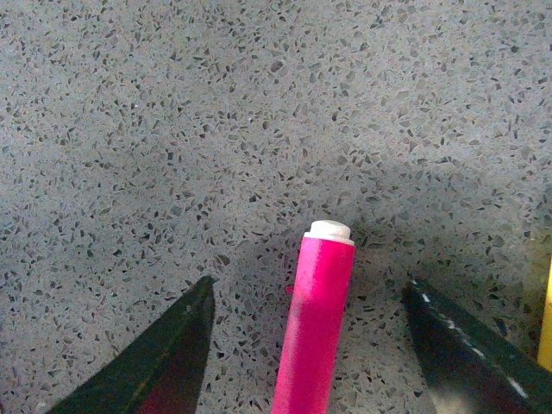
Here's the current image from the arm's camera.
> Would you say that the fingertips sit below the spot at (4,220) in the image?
yes
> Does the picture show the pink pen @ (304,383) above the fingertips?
no
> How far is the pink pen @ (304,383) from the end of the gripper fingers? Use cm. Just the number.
2.5
